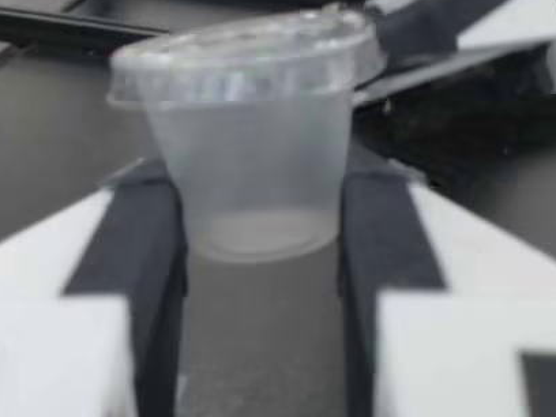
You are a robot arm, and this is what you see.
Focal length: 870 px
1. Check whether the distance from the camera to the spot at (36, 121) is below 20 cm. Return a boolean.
false
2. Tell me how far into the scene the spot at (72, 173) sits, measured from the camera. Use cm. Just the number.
47.6
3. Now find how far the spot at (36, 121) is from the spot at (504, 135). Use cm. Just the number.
29.6
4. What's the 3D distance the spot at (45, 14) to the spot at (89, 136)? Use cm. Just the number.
18.0
